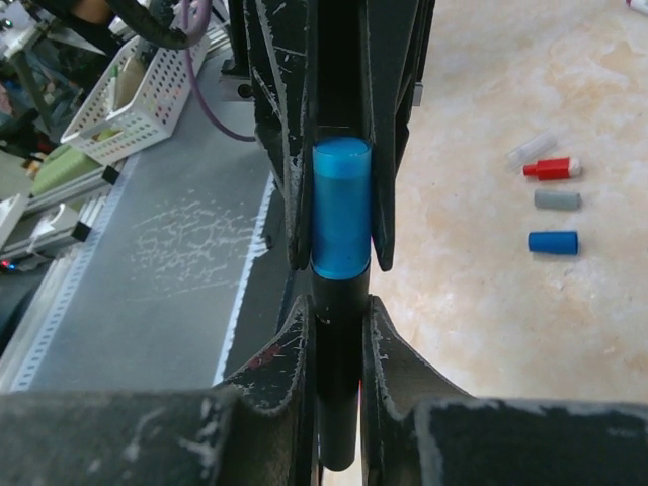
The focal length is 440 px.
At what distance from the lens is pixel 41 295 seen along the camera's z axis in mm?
734

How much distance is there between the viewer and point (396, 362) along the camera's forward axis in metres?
0.089

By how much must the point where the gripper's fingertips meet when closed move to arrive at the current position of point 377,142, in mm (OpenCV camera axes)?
(7, -47, -38)

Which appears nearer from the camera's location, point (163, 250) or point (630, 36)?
point (630, 36)

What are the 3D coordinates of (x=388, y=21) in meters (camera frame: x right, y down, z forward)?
(0.017, -0.057, 0.111)

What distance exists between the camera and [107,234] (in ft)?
2.315

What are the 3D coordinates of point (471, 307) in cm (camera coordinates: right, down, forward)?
(10.8, 4.7, 31.3)

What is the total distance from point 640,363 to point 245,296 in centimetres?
33.7

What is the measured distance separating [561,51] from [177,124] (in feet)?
2.033

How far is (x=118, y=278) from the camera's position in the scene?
24.14 inches

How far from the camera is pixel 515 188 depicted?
0.341 metres

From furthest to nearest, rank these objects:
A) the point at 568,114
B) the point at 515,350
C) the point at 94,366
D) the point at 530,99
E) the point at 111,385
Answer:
the point at 94,366 → the point at 111,385 → the point at 530,99 → the point at 568,114 → the point at 515,350

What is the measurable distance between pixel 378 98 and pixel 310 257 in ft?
0.146

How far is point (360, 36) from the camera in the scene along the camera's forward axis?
113 mm

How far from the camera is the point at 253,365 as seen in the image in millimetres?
89

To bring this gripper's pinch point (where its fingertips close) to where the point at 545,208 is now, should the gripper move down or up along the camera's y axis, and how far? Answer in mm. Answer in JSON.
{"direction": "up", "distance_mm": 48}

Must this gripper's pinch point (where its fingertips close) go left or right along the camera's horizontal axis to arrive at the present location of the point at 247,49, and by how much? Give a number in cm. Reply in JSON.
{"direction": "left", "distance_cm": 3.5}

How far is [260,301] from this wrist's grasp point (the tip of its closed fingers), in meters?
0.295

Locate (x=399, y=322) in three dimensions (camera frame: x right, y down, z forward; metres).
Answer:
(0.059, 0.062, 0.340)

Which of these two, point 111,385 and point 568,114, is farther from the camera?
point 111,385

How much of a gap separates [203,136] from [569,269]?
0.578 metres

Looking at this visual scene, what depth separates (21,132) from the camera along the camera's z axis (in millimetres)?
3056

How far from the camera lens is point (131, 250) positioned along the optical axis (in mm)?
637

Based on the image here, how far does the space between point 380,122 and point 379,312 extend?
2.06 inches

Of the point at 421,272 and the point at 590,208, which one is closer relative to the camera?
the point at 590,208

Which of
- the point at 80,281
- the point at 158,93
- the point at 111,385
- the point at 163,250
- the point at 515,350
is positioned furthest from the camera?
the point at 158,93

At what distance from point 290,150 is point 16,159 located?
4.548 m
